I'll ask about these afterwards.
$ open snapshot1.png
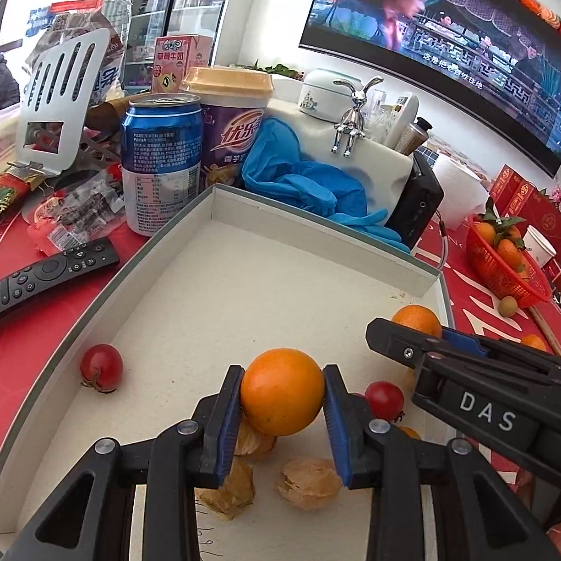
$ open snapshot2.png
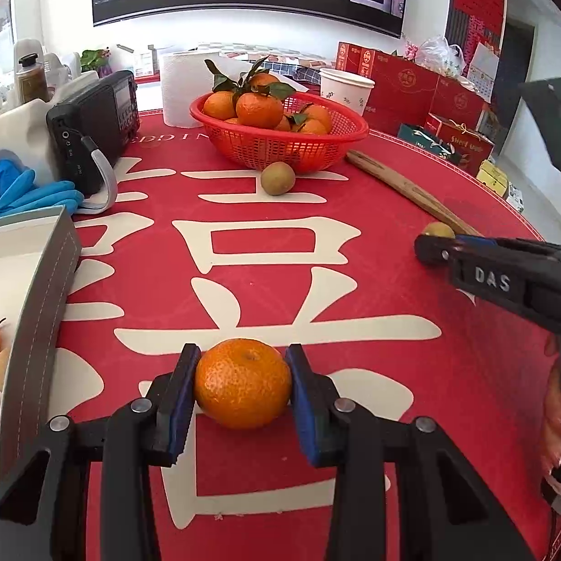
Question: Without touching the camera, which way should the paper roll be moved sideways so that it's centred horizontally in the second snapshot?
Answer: Right

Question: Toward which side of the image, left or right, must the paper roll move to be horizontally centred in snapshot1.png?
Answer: Left

